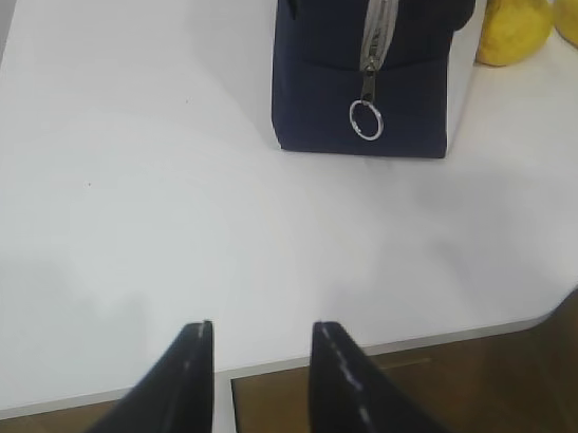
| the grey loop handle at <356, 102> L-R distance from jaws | 0.071 meters right. |
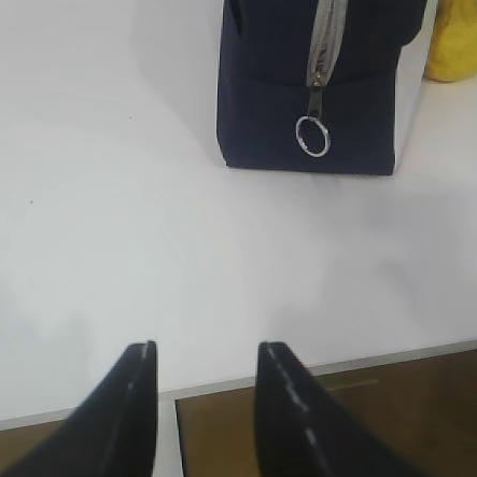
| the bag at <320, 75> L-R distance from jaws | 0.077 meters right. |
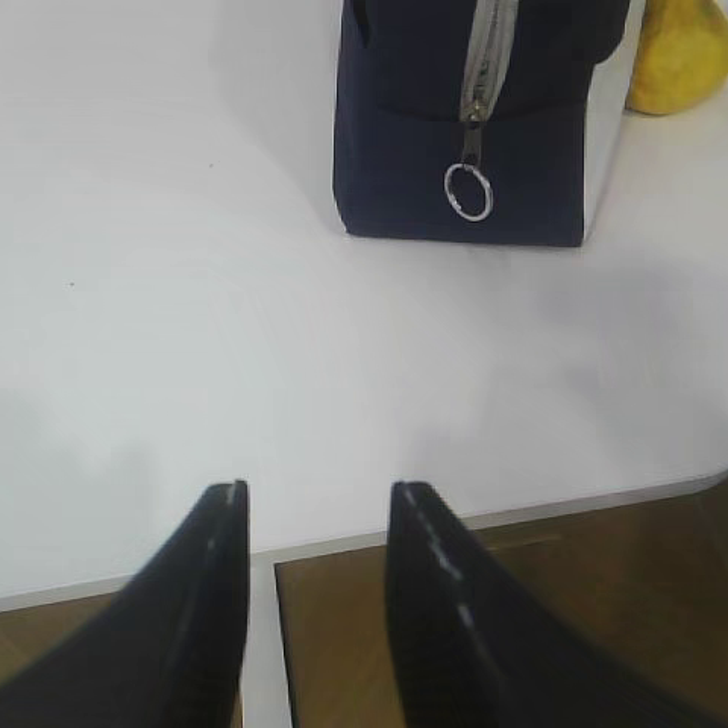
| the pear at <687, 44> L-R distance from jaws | 0.218 meters right. |
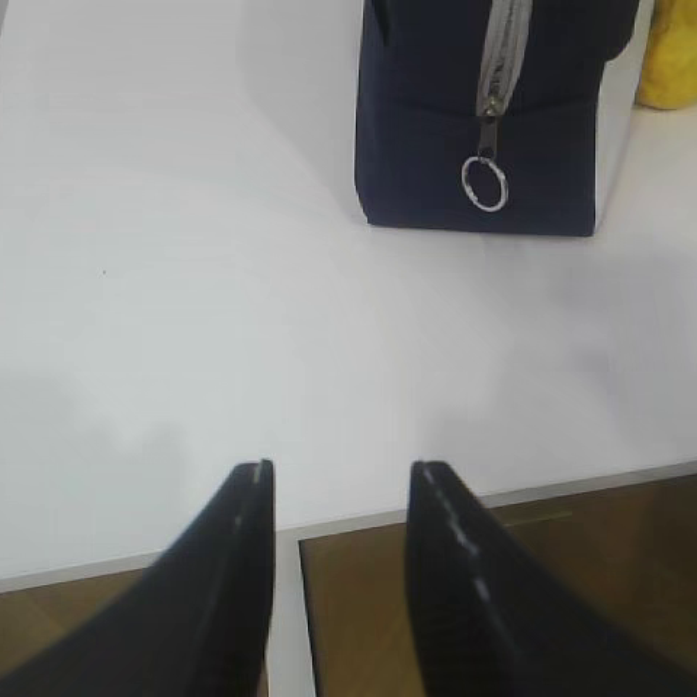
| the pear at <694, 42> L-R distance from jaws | 0.218 meters right. |
